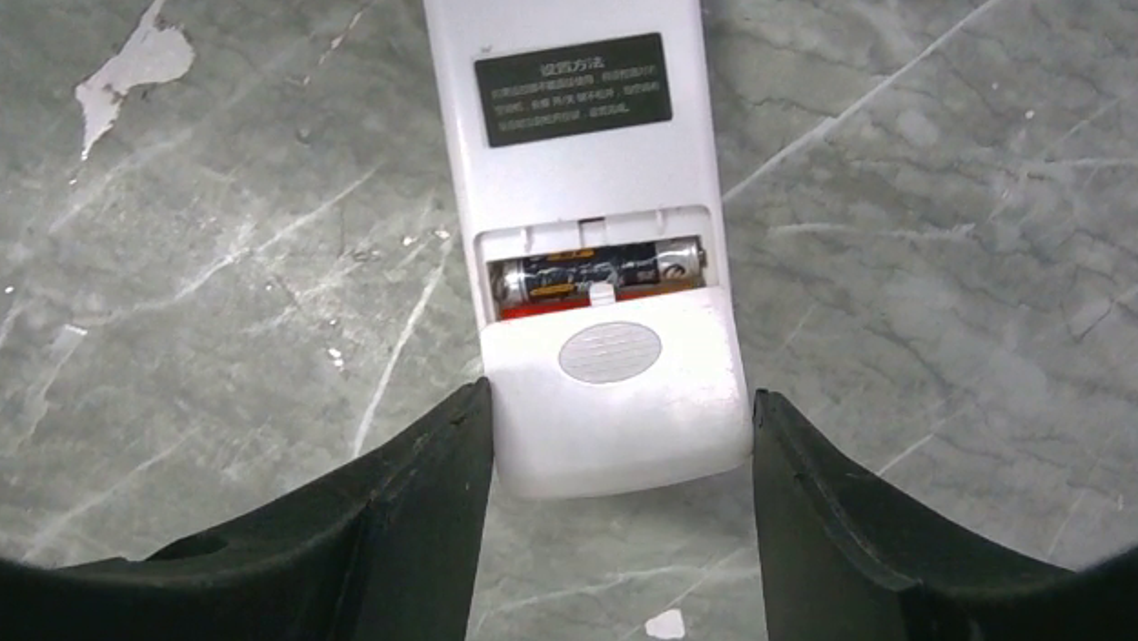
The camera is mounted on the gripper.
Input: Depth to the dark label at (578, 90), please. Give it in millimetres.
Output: 154 millimetres
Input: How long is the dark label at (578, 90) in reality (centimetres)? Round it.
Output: 4 centimetres
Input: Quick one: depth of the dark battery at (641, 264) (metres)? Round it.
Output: 0.16 metres
